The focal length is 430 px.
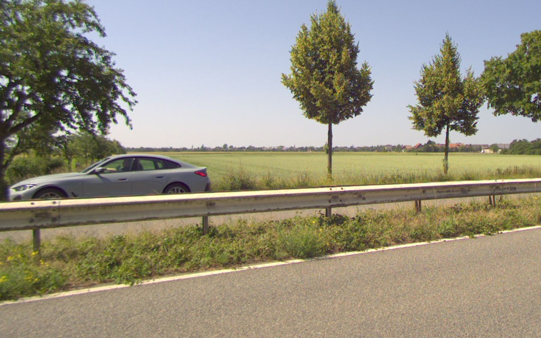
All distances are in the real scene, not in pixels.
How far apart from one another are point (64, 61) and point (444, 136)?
22926 millimetres

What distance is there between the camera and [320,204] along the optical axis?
6.97 m

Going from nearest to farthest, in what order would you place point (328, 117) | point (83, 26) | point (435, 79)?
point (83, 26) → point (328, 117) → point (435, 79)

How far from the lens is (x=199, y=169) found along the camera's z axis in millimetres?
12308

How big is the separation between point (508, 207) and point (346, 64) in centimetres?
1632

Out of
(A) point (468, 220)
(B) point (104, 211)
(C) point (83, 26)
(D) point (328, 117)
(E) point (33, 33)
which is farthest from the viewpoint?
(D) point (328, 117)

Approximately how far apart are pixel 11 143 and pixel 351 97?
24.4 meters

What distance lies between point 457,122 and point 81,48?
22433 millimetres

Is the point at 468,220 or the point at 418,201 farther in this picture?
the point at 418,201

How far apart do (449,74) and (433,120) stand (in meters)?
3.12

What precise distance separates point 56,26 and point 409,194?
1550 cm

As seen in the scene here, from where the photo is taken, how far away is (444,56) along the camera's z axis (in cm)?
2716

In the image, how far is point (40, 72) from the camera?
49.0ft

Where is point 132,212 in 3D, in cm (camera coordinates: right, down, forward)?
(-172, 51, 579)

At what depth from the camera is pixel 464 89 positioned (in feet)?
87.6

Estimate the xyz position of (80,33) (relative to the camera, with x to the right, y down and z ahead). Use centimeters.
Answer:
(-659, -459, 1582)

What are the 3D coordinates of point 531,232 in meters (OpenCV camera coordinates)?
(4.45, 1.05, 6.93)

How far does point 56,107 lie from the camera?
16.4m

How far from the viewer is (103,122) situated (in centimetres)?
1802

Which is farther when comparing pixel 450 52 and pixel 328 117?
pixel 450 52

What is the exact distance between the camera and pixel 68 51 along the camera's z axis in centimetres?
1546

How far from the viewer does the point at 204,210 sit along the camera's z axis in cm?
615

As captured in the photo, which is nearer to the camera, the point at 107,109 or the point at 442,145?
the point at 107,109
